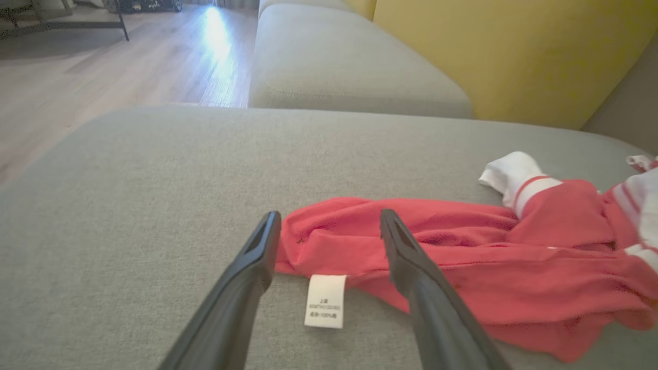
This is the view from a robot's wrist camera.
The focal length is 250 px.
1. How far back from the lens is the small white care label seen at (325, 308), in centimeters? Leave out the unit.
15.4
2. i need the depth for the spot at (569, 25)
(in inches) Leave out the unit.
18.9
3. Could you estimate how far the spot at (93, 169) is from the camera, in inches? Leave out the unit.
9.6
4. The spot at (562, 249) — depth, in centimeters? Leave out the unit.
16.4
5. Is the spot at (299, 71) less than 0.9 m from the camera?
Yes.
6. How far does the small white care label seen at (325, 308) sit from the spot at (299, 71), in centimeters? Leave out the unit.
54.1
